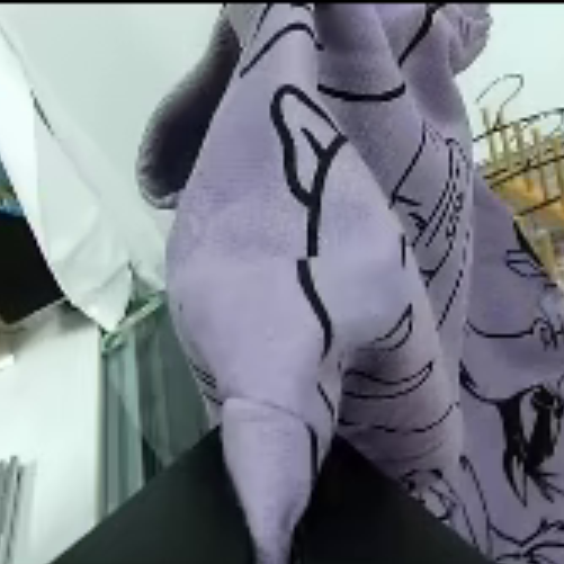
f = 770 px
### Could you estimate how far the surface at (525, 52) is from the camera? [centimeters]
109.8

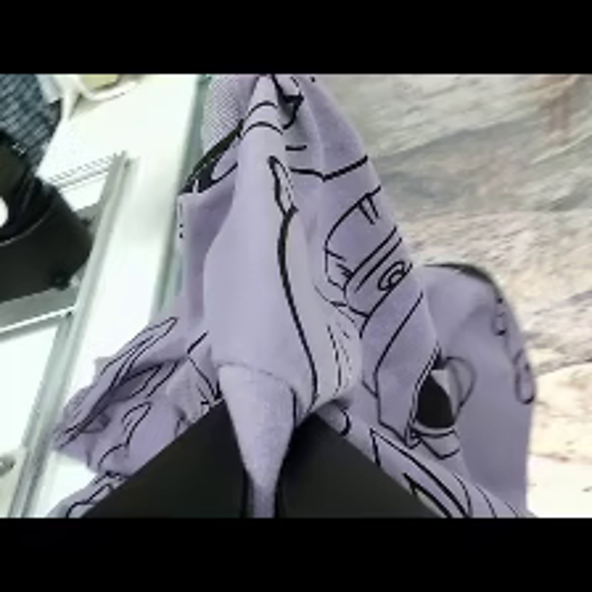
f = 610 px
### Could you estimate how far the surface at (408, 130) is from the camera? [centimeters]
65.7

